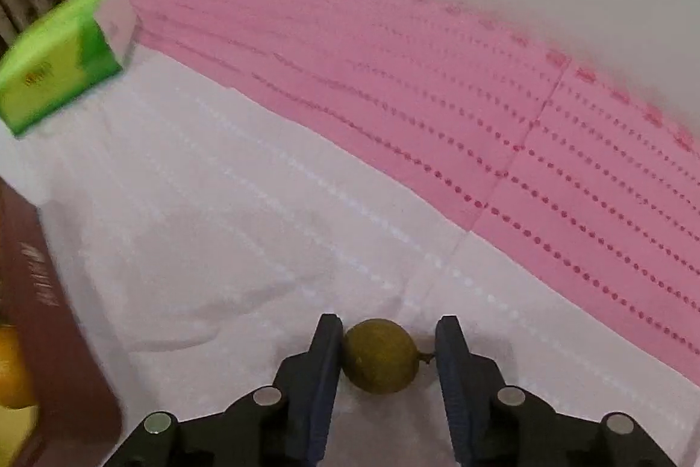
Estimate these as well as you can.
Prompt: If this photo were cut into a left photo and a right photo, which one, right or left, would the pink cloth strip mostly fit into?
Response: Right.

Prompt: Suppose the small green-brown fruit seen at (380, 356) and the pink cloth strip trade spots. Would the small green-brown fruit seen at (380, 356) then be the one farther left in the image?
Response: No.

Prompt: If rows were numbered upward starting from the bottom edge, which of the pink cloth strip or the small green-brown fruit seen at (380, 356) would be in a higher-numbered row?
Response: The pink cloth strip.

Prompt: Would the small green-brown fruit seen at (380, 356) need a longer hook than the pink cloth strip to pull it in to the camera?
Response: No.

Prompt: Would the lens need a longer focus distance for the small green-brown fruit seen at (380, 356) than for the pink cloth strip?
Response: No.

